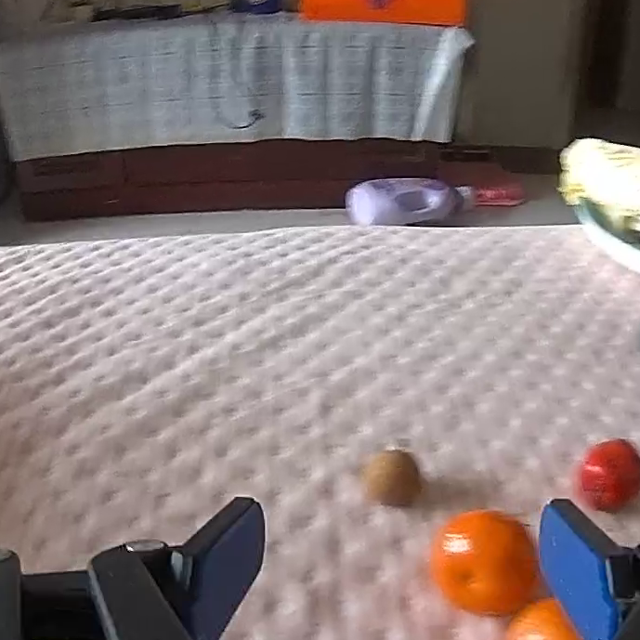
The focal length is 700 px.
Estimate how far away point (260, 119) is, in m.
1.669
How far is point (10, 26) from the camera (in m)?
1.742
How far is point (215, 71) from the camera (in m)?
1.584
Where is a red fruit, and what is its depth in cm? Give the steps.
Pixel: (614, 475)
Edge pixels: (600, 443), (622, 507)
Apparent span = sqrt((622 - 600)**2 + (507 - 443)**2) = 68 px
True span ~ 3.0 cm
Distance from the camera = focal length * true span / apparent span = 700 * 3.0 / 68 = 30.9 cm
